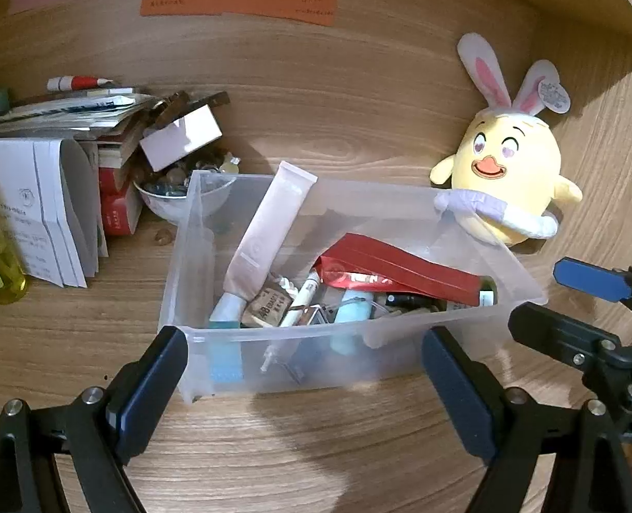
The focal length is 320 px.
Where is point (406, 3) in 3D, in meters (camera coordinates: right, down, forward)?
(0.110, -0.293, 0.273)

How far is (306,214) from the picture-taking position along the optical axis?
289mm

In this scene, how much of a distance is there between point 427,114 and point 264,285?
1.031 feet

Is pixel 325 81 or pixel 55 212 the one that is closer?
pixel 55 212

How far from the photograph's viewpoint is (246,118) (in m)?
0.328

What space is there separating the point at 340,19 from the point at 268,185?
211 millimetres

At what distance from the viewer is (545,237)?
29.9 cm

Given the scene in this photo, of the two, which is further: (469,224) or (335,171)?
(335,171)

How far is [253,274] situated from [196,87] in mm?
220

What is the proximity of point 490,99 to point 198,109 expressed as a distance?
0.370m

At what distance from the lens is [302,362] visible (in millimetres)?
167

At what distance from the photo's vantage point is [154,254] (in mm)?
269

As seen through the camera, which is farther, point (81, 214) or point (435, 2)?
point (435, 2)

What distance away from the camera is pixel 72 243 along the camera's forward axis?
189 mm

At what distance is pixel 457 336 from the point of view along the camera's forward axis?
0.622 ft

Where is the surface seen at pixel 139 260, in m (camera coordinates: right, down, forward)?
(-0.161, 0.005, 0.259)

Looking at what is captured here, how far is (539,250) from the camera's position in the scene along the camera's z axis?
387 mm
